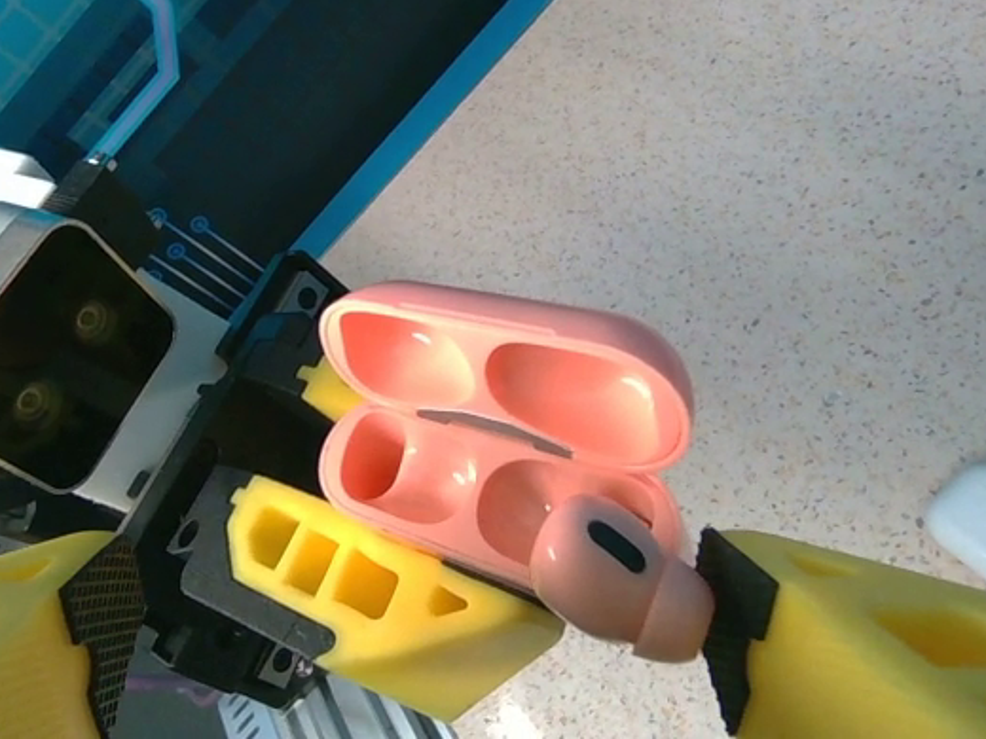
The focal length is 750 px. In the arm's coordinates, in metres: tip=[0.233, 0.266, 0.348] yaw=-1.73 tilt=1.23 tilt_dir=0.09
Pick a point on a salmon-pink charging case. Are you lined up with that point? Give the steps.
Salmon-pink charging case: at (562, 398)
Going straight down, the gripper lands at: (522, 620)
Gap right in the picture ≈ 0.020 m
Gap up in the picture ≈ 0.020 m
Picture right, in the arm's axes = (cos(yaw), sin(yaw)) = (cos(-1.73), sin(-1.73)) = (-0.159, -0.987)
Picture up, in the arm's axes = (-sin(yaw), cos(yaw)) = (0.987, -0.159)
Move = gap right * picture right + gap up * picture up = 0.020 * (-0.159, -0.987) + 0.020 * (0.987, -0.159) = (0.017, -0.023) m
New position = tip + move = (0.233, 0.266) + (0.017, -0.023) = (0.250, 0.243) m
Distance to move = sqrt(0.017^2 + (-0.023)^2) = 0.029 m
Lined up (within 0.02 m)? 0.029 >= 0.02, so no
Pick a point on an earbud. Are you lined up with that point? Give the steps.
Earbud: at (603, 576)
Going straight down, the gripper lands at: (522, 620)
Gap right in the picture ≈ 0.022 m
Gap up in the picture ≈ -0.004 m
Picture right, in the arm's axes = (cos(yaw), sin(yaw)) = (cos(-1.73), sin(-1.73)) = (-0.159, -0.987)
Picture up, in the arm's axes = (-sin(yaw), cos(yaw)) = (0.987, -0.159)
Move = gap right * picture right + gap up * picture up = 0.022 * (-0.159, -0.987) + (-0.004) * (0.987, -0.159) = (-0.007, -0.021) m
New position = tip + move = (0.233, 0.266) + (-0.007, -0.021) = (0.226, 0.245) m
Distance to move = sqrt((-0.007)^2 + (-0.021)^2) = 0.022 m
Lined up (within 0.02 m)? 0.022 >= 0.02, so no
